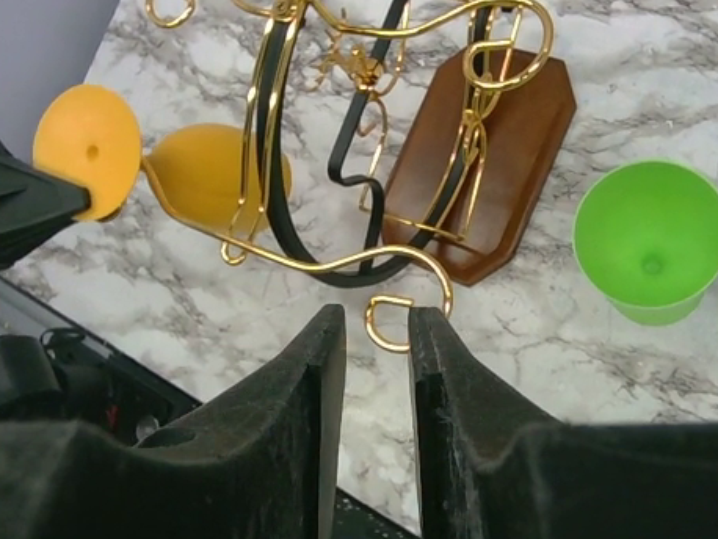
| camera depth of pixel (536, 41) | 54.2 cm |
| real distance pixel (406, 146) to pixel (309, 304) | 17.8 cm |
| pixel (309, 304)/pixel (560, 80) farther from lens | pixel (309, 304) |
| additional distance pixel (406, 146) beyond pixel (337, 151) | 19.4 cm |
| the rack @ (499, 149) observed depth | 52.6 cm |
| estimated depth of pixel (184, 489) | 4.7 cm |
